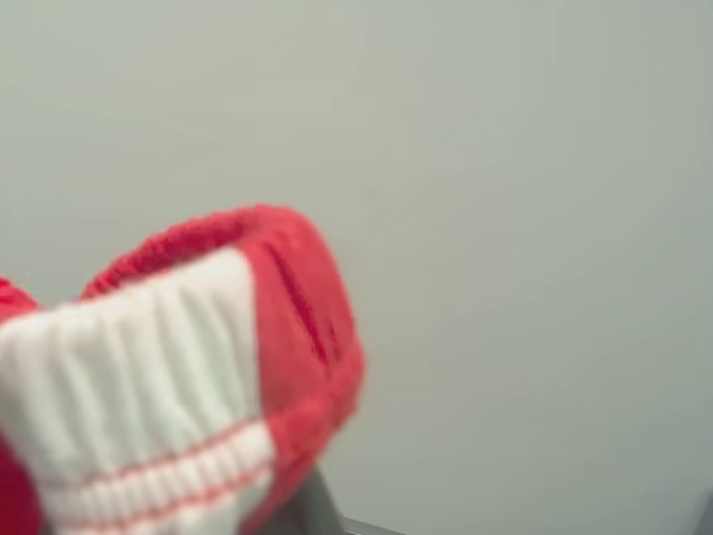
What is the depth value of the spot at pixel x=67, y=89? (Unit: cm)
Answer:
65.1 cm
If I'm looking through this camera, how far away is the spot at pixel x=533, y=138? (Unit: cm)
Answer:
62.7 cm
distance from camera to the spot at pixel x=372, y=51? (Unit: cm)
Answer:
61.3 cm
Check whether the distance from the camera to the spot at pixel x=51, y=251 exceeds 100 cm. Yes or no?
Answer:
no
From the camera, how far is the spot at pixel x=327, y=95? (Unit: cm)
Answer:
63.0 cm
please estimate depth for the spot at pixel x=65, y=110
(Unit: cm)
Answer:
65.9 cm
